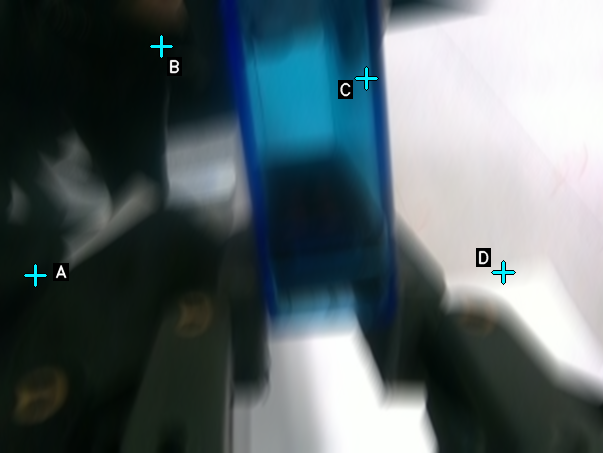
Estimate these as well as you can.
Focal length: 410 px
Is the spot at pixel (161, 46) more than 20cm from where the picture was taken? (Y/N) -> Y
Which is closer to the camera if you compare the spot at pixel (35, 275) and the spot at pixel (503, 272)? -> spot at pixel (503, 272)
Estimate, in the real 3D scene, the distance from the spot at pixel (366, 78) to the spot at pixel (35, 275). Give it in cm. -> 29.3
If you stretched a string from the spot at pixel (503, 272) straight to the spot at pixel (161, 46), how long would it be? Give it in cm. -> 27.2
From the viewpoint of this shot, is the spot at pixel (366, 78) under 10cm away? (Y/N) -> Y
